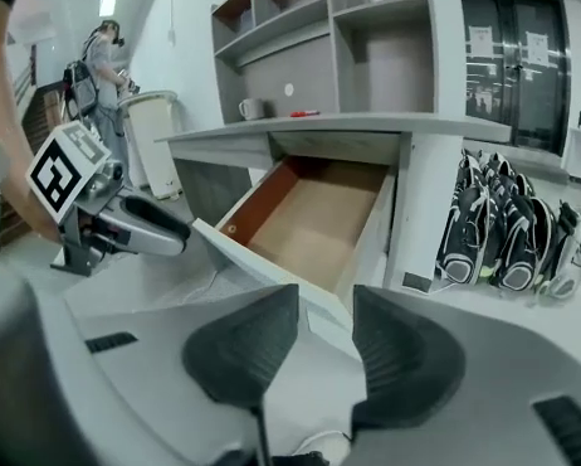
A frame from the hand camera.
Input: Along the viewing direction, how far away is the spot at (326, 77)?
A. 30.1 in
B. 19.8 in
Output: B
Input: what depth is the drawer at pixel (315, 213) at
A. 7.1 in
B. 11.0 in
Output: B
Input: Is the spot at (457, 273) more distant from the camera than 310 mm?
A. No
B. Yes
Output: B
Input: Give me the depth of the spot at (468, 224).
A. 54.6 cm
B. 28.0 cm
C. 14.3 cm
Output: A
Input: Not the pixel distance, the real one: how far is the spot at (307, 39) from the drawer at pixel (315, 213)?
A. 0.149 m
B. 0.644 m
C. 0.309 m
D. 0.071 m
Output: B
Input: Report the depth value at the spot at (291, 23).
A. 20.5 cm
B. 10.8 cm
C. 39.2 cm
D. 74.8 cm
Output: C
